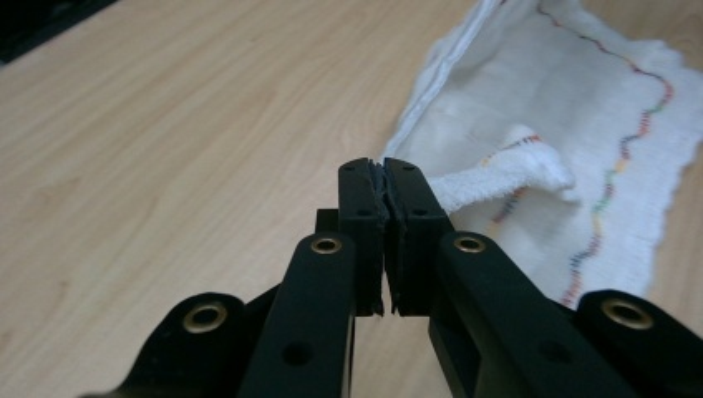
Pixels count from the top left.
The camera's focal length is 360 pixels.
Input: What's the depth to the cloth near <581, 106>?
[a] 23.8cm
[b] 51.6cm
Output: [a]
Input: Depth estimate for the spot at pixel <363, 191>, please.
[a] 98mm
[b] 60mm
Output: [a]
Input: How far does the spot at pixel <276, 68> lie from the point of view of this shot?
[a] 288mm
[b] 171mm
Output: [a]
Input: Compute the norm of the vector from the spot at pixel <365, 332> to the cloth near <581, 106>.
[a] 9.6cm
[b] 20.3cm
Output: [b]
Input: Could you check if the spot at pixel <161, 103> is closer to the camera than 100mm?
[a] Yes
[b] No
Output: [b]
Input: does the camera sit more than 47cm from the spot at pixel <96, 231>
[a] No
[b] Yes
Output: [a]
